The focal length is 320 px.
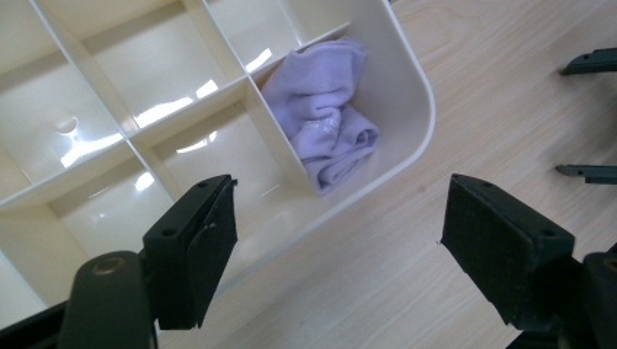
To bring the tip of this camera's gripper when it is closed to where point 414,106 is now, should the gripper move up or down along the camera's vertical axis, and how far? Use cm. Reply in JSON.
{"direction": "up", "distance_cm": 3.8}

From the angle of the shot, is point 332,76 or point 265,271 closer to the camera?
point 332,76

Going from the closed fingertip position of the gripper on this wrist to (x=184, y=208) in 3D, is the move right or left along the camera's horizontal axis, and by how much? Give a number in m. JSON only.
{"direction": "left", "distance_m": 0.039}

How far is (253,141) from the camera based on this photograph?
188 mm

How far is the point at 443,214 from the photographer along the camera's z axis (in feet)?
0.76

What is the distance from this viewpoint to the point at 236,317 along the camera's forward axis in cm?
18.9

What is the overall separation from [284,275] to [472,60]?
0.677 feet

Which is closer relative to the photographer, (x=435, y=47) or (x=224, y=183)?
(x=224, y=183)

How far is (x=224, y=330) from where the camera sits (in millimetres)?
187

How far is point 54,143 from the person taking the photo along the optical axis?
0.16m

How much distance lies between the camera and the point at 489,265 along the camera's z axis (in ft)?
0.25

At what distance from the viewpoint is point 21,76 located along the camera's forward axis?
154mm

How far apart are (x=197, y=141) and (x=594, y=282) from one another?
17.2 cm

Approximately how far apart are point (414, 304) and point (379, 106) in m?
0.15

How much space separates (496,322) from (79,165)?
0.29 m

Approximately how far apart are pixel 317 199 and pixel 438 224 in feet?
0.41

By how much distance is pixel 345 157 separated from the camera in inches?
6.04

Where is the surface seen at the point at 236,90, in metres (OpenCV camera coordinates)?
(-0.036, -0.041, 0.155)

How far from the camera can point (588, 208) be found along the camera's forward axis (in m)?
0.27

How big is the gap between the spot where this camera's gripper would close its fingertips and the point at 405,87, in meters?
0.07

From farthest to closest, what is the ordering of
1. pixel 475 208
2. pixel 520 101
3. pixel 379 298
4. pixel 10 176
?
pixel 520 101, pixel 379 298, pixel 10 176, pixel 475 208

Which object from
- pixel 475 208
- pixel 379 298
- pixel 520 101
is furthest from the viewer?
pixel 520 101

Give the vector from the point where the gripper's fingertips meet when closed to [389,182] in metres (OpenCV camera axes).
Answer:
(0.046, -0.002, 0.104)

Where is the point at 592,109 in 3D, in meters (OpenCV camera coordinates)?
(0.248, -0.057, 0.274)

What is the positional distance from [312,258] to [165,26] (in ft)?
0.53

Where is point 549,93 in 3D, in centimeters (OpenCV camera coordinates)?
(19.9, -6.7, 25.9)
